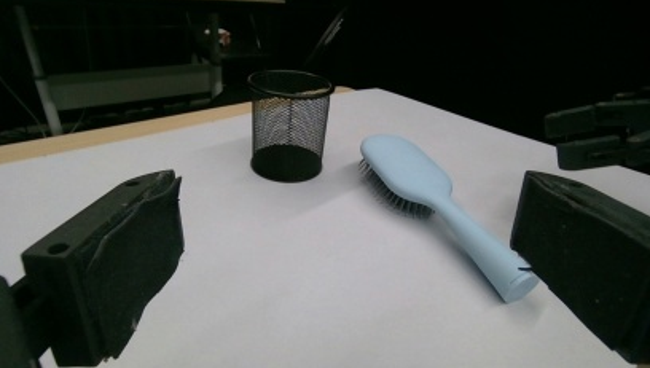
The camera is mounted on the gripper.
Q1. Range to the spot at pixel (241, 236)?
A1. 29.4 cm

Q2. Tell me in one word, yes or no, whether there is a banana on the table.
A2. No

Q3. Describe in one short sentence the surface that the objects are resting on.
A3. The objects are resting on a flat white tabletop.

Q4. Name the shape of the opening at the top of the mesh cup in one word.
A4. Round

